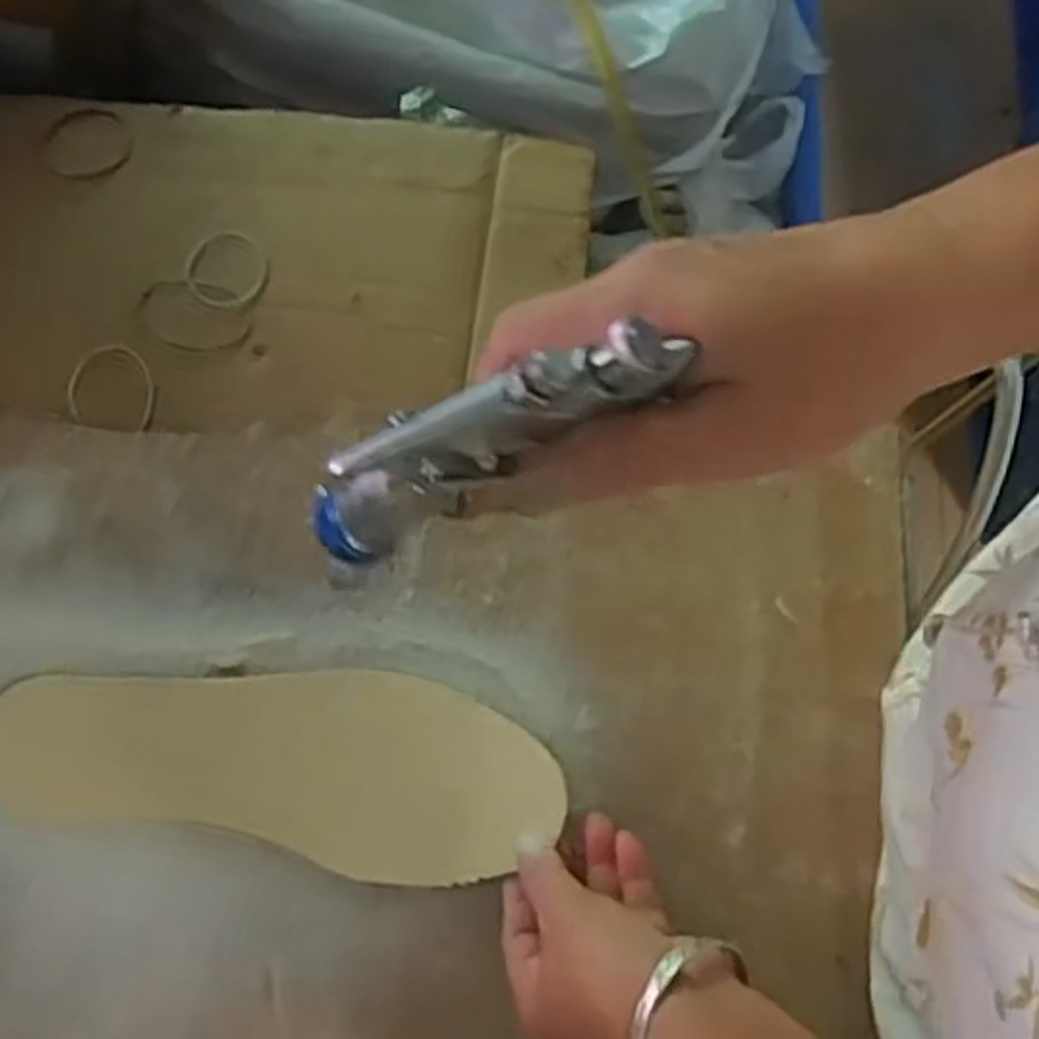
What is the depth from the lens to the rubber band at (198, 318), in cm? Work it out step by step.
Edges: (140, 300), (245, 340)
Real size across the line of sight ≈ 6.5 cm
Size in the image = √((245 - 140)² + (340 - 300)²) = 112 px
Focal length ≈ 1080 px
Depth = focal length × real size / size in the image = 1080 × 6.5 / 112 = 62.7 cm
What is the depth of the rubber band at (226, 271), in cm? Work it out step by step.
Edges: (183, 271), (270, 271)
Real size across the line of sight ≈ 5.1 cm
Size in the image = 270 - 183 = 87 px
Depth = focal length × real size / size in the image = 1080 × 5.1 / 87 = 63.3 cm
